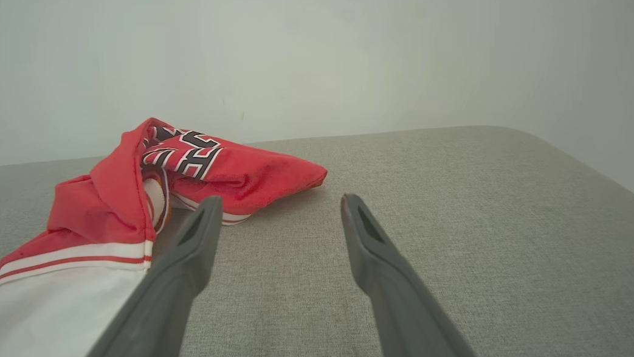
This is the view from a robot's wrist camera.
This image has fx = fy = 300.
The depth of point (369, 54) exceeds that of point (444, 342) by 517 millimeters.
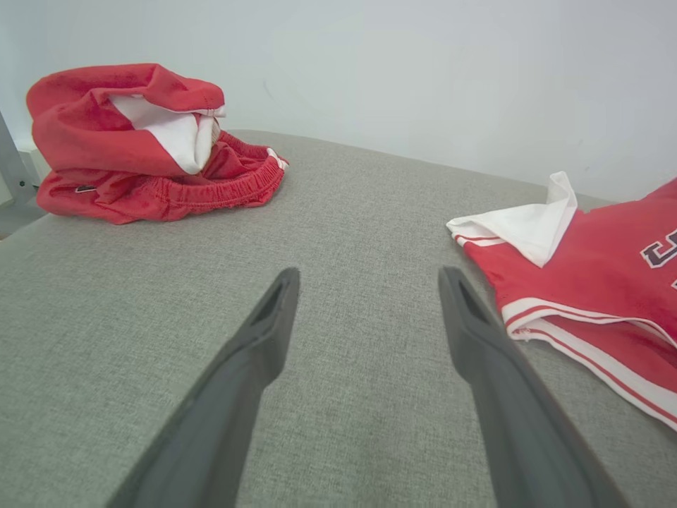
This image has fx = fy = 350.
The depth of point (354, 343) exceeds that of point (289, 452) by 44 millimeters.
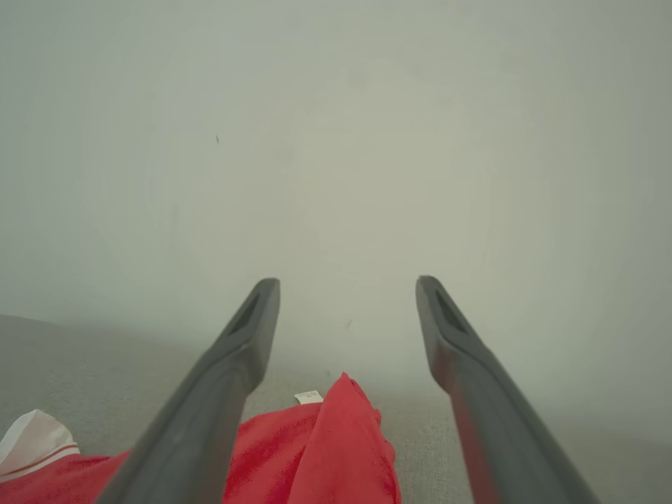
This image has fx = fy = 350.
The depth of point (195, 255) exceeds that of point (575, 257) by 160 millimeters.
